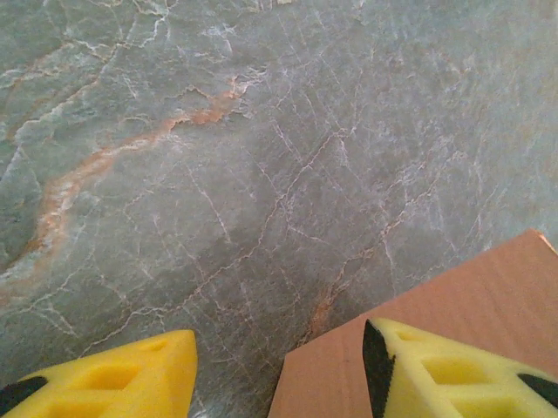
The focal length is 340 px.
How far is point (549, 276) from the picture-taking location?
0.294 ft

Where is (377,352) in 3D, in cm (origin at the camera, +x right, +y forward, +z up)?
(2.4, 8.0, -3.3)

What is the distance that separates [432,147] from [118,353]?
0.226m

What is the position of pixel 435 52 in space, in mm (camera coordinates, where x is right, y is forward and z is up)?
(114, 241, 111)

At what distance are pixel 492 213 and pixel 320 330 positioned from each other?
9.02 inches

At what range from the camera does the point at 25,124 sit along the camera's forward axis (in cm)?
8.9

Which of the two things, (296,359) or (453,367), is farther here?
(296,359)

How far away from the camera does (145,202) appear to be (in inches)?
4.27

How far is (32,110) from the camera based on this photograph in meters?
0.090

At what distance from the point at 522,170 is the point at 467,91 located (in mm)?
150

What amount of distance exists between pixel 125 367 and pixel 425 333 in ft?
0.216

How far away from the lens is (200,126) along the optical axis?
12.2 cm

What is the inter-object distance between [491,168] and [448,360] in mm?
292

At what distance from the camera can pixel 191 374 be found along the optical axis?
8.9 cm

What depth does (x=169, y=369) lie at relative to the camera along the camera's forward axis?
0.238 feet

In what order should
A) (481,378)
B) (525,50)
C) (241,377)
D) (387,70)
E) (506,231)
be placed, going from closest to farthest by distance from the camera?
(481,378), (241,377), (387,70), (506,231), (525,50)

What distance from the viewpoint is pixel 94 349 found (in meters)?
0.098

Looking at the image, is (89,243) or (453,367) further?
(89,243)

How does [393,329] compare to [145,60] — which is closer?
[393,329]

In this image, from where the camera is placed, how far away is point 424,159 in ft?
0.739

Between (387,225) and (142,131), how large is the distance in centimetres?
14.1

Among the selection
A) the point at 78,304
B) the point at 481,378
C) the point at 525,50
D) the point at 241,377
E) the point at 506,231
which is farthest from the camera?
the point at 525,50

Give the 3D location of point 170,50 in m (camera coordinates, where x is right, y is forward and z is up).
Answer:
(-0.035, 0.115, 0.054)
